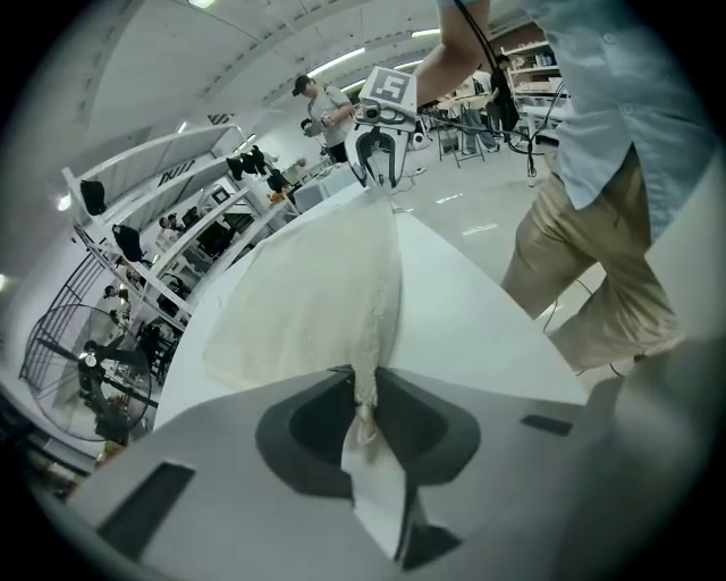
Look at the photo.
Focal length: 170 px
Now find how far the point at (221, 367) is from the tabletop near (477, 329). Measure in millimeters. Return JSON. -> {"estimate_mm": 305}
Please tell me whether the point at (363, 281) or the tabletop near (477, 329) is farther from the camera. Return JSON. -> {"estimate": "point at (363, 281)"}
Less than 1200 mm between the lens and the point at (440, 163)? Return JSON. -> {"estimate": false}
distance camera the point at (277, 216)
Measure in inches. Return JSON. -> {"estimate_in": 100.2}
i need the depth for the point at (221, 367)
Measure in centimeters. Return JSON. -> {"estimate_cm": 19.2}
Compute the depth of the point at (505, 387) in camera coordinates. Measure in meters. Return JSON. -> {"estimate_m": 0.070}
